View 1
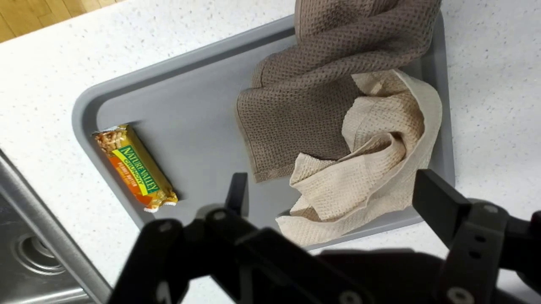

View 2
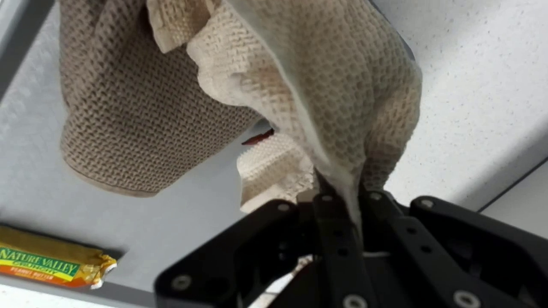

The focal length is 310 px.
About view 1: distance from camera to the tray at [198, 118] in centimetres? About 36.2cm from the camera.
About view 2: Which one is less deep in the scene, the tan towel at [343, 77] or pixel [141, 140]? The tan towel at [343, 77] is nearer.
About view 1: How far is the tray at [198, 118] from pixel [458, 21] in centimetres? About 29.8cm apart.
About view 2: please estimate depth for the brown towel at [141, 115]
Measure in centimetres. Depth: 21.0cm.
